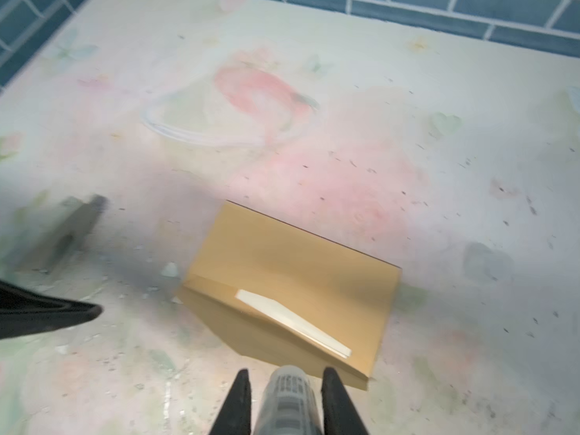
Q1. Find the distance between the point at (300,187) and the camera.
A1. roughly 33.7cm

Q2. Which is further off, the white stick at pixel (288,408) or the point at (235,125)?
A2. the point at (235,125)

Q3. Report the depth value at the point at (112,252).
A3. roughly 33.0cm

